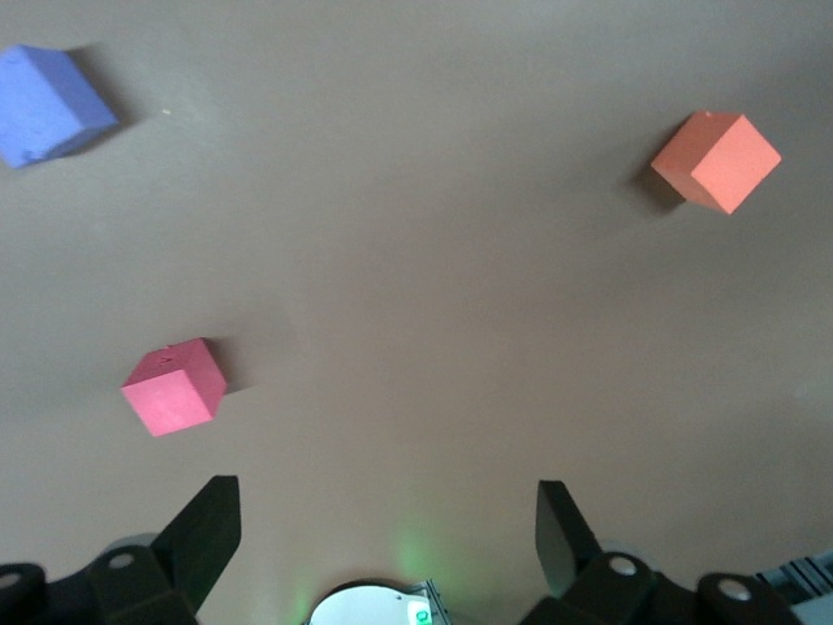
- Which sideways nudge to the purple cube at (48,104) is the risky one with the orange block at (717,160) nearby, left or right from the camera's view?
(a) right
(b) left
- (a) right
- Suppose a gust pushed the orange block at (717,160) rightward in the camera's view. Would that bring it nearer to the purple cube at (48,104) side to side?
(a) yes
(b) no
- (b) no
